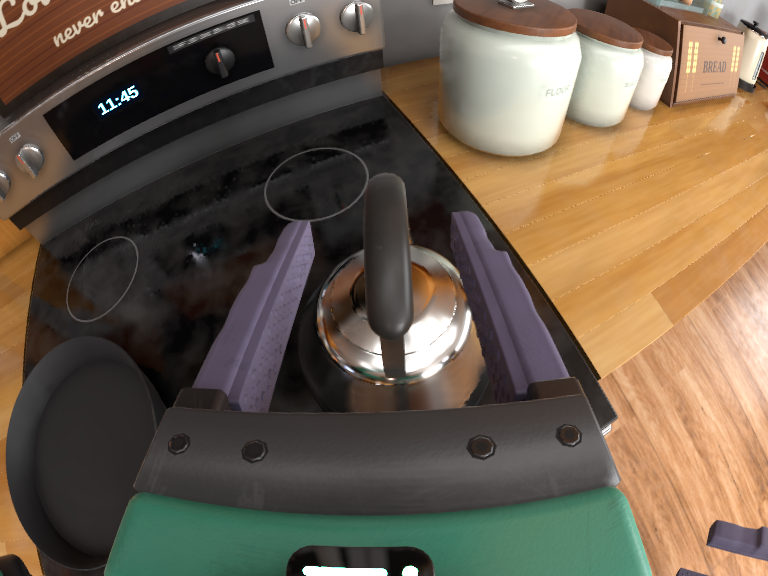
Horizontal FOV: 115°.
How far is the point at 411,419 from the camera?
62 mm

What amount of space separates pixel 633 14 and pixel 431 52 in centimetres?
50.8

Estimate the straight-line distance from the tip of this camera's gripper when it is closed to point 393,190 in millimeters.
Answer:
71

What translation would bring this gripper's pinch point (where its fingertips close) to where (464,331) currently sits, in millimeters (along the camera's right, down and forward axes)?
(63, 58, 123)

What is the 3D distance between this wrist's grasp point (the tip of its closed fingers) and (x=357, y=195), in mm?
379

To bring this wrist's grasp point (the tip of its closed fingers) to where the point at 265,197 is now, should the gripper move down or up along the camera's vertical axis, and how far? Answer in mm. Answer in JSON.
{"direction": "up", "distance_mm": 110}

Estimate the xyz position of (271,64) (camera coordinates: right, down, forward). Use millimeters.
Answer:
(-171, -340, 498)

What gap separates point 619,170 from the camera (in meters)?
0.54

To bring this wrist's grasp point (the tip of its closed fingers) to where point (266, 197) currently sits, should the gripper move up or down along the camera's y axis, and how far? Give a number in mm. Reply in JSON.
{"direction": "up", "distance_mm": 110}

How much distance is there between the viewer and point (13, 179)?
40.2 cm

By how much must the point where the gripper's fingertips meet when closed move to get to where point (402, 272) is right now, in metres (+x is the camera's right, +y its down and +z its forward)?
(0.011, 0.016, 0.037)

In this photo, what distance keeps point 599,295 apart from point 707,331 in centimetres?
149.1

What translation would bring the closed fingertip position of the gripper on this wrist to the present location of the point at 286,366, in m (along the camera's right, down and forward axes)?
(-0.106, 0.111, 0.240)

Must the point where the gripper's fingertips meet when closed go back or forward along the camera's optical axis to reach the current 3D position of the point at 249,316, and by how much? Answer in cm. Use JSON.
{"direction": "back", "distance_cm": 6.1}

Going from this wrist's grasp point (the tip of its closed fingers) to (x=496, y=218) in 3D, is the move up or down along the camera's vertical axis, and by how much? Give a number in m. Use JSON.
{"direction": "up", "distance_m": 0.069}

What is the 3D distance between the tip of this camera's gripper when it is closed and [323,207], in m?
0.38

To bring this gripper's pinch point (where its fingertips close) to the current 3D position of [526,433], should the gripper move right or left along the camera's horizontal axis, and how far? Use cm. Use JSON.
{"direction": "right", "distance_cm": 2.5}

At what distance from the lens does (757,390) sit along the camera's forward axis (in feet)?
3.66

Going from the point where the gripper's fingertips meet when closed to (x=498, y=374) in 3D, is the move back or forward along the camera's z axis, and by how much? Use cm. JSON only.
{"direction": "back", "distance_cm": 7.7}

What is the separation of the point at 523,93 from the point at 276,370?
493 millimetres
